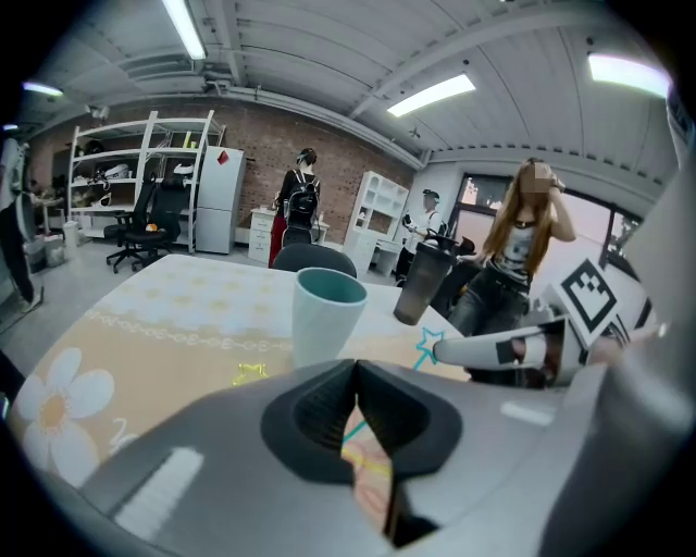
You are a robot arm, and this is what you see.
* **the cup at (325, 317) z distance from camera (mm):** 142
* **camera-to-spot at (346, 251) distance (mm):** 3138
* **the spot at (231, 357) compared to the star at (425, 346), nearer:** spot at (231, 357)
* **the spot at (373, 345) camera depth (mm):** 273
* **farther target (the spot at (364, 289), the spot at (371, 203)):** spot at (371, 203)
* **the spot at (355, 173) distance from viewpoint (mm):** 2806
